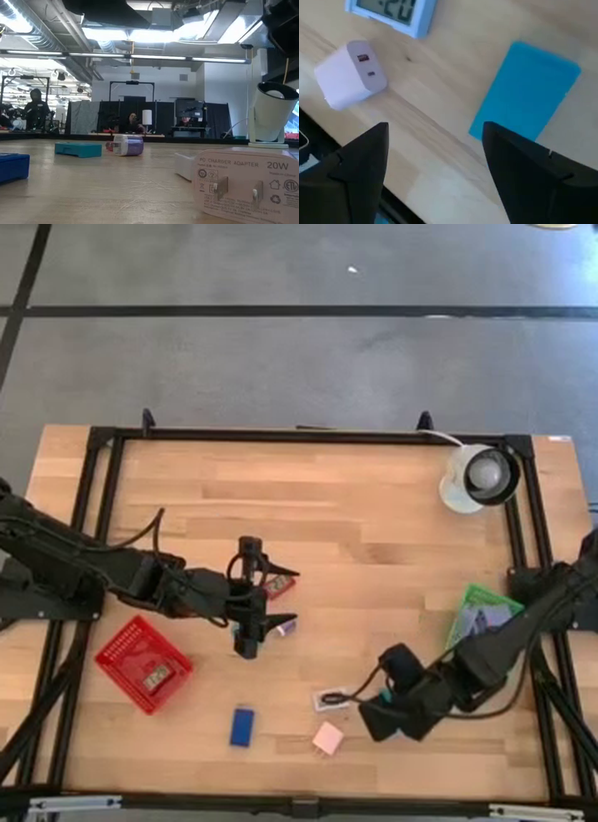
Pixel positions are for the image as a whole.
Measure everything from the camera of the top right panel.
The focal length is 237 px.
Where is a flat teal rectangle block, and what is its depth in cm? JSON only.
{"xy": [526, 101], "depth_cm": 12.6}
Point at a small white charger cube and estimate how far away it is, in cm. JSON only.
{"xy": [348, 75], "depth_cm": 17.1}
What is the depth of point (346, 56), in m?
0.17
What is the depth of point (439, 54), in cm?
16.2
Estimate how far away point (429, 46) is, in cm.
16.4
